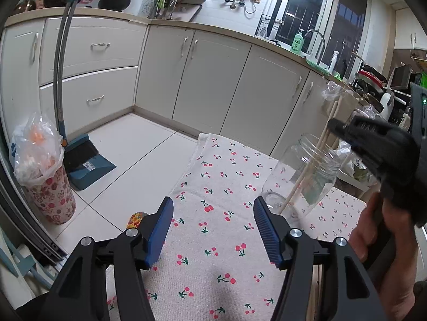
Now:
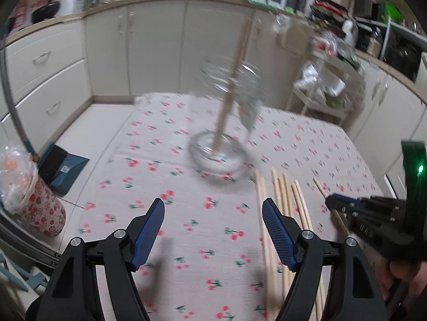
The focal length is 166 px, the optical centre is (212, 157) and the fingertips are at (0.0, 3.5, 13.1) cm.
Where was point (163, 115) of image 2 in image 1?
[231, 164]
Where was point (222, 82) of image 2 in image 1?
[310, 157]
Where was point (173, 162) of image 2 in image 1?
[245, 216]
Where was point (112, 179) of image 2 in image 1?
[185, 219]
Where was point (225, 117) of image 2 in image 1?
[297, 187]
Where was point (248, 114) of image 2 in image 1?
[311, 187]
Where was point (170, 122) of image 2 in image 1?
[239, 173]
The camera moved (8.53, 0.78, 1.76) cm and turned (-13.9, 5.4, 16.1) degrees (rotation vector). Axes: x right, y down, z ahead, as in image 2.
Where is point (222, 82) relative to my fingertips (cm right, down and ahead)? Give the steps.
In image 1: (310, 157)
Lens distortion: too large to triangulate
Estimated depth ≈ 15.0 cm
Right of the camera ≈ 1.0 cm
Down from the camera ≈ -7.3 cm
From the fingertips = (right, down, depth) − fingertips = (1.0, -7.3, 15.0) − (0.0, 3.5, 13.1) = (1.0, -10.8, 1.9) cm
If I closed now, would that point be between the fingertips? no
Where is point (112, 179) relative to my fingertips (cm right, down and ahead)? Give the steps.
In image 1: (185, 219)
Lens distortion: too large to triangulate
Estimated depth ≈ 17.0 cm
Right of the camera ≈ -11.9 cm
Down from the camera ≈ 2.6 cm
From the fingertips = (right, down, depth) − fingertips = (-11.9, 2.6, 17.0) − (0.0, 3.5, 13.1) = (-11.9, -0.9, 3.9) cm
If I closed now, would that point be between the fingertips? no
